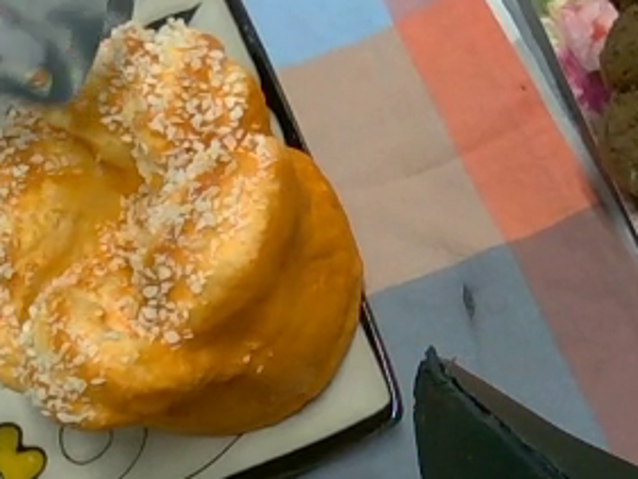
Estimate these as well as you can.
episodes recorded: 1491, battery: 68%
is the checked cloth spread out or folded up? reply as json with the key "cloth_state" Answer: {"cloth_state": "spread out"}
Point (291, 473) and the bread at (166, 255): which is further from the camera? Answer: Point (291, 473).
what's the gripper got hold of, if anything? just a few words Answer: nothing held
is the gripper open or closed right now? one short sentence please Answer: the gripper is open, with its two fingers wide apart.
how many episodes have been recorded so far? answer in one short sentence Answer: 1491 episodes have been recorded so far.
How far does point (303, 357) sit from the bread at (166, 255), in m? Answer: 0.060 metres.
